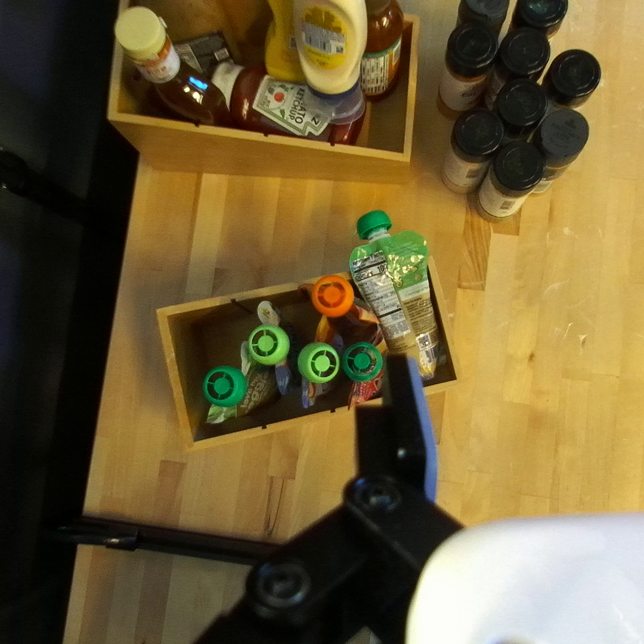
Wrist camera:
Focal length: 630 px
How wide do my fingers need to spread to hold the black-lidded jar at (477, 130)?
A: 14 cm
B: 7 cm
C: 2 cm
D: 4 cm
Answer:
D
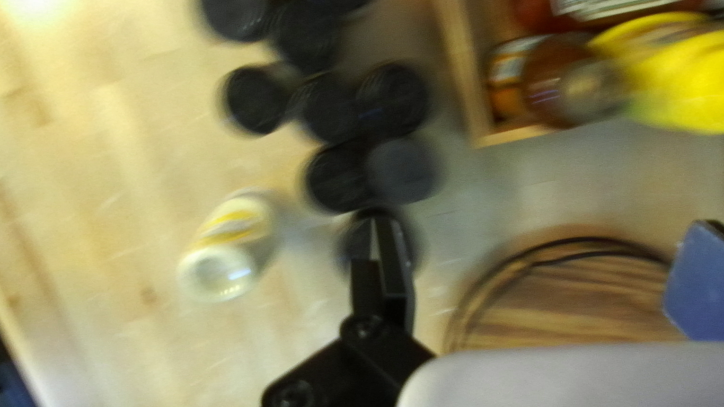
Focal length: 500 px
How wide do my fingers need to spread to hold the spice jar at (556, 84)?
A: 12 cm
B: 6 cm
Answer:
B
